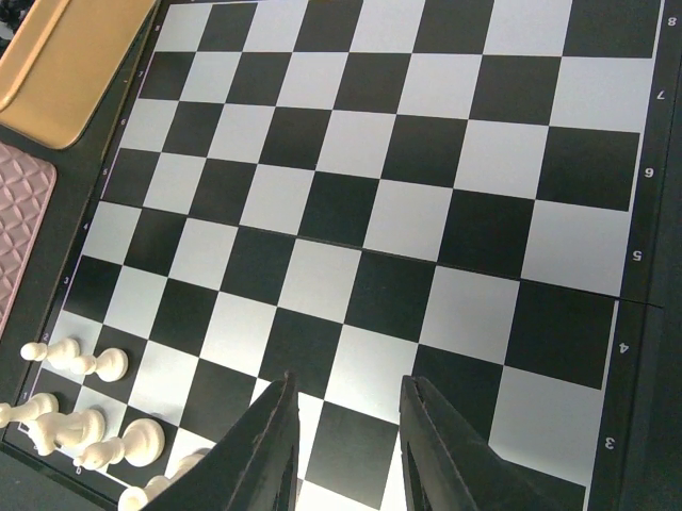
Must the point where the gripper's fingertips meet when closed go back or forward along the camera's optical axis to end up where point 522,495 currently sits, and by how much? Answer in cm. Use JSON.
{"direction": "back", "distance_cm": 4.5}

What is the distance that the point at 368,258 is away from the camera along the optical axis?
0.17m

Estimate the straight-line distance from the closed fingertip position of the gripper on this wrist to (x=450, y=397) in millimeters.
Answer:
72

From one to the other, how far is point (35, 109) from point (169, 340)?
0.17m

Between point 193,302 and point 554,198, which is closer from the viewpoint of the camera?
point 554,198

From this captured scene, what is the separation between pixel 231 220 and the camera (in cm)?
20.1

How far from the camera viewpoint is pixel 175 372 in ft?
0.63

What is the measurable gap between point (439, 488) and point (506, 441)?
100mm

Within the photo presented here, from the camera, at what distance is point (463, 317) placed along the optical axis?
15.8cm

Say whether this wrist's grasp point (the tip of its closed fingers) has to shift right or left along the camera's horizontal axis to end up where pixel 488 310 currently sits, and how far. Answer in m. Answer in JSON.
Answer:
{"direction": "right", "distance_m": 0.054}

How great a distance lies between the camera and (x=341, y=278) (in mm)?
177

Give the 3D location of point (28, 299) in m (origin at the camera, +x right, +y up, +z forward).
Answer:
(-0.191, -0.027, 0.256)

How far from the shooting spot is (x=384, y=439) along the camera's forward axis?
0.515 ft

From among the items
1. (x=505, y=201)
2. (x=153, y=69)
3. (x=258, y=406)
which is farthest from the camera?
(x=153, y=69)

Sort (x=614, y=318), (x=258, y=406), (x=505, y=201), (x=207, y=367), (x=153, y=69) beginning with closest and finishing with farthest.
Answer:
1. (x=258, y=406)
2. (x=614, y=318)
3. (x=505, y=201)
4. (x=207, y=367)
5. (x=153, y=69)

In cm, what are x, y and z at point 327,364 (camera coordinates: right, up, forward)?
(-0.4, -4.4, 17.0)

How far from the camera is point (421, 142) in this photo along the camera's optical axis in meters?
0.18

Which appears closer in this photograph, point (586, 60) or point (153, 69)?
point (586, 60)

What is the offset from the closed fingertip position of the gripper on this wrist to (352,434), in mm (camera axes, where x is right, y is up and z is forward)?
(3, -36, 65)

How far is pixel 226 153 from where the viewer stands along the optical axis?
21.2cm

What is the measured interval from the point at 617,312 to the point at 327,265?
0.11 meters

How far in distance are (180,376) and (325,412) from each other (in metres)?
0.07

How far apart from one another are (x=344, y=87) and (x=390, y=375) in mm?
133

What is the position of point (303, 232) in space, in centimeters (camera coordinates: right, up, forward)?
(-1.5, 1.1, 18.8)

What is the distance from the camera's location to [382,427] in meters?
0.16

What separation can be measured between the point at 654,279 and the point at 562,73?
8.8 centimetres

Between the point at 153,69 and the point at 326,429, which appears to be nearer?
the point at 326,429
